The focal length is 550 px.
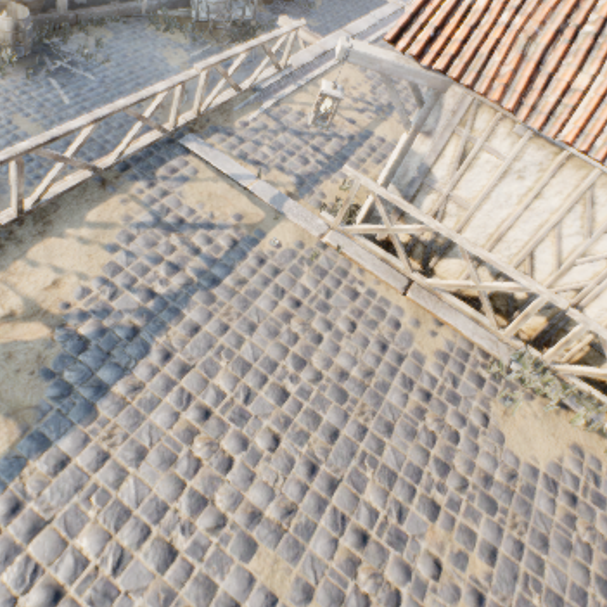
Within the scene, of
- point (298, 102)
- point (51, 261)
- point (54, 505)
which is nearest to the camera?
point (54, 505)

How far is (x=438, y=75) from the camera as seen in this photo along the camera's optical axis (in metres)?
6.43

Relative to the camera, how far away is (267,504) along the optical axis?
19.2ft

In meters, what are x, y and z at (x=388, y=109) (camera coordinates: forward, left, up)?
(11.40, -1.81, 4.20)

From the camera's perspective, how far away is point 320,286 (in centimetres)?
778

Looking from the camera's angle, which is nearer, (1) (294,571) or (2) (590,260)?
(1) (294,571)

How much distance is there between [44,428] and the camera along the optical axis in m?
5.53

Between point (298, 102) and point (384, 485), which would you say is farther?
point (298, 102)

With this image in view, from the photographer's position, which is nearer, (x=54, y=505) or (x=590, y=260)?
(x=54, y=505)

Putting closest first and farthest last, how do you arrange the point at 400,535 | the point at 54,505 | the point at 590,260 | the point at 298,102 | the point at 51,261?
the point at 54,505 → the point at 400,535 → the point at 51,261 → the point at 590,260 → the point at 298,102

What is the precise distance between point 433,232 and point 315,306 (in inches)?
81.2

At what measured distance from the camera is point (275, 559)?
5.59 m

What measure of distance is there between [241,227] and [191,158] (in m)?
1.57

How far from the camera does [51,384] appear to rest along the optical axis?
18.9ft

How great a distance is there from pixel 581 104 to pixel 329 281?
3.86 metres

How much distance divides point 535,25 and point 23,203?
6.49 m

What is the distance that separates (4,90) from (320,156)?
8.61 meters

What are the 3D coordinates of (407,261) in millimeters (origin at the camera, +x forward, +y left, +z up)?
(8155, -1511, 666)

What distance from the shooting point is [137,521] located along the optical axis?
211 inches

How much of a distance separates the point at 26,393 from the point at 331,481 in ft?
10.6

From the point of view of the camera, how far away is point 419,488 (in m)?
6.51

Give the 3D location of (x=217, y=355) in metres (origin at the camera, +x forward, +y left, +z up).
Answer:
(6.61, 1.02, -0.55)

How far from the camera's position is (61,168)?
668cm
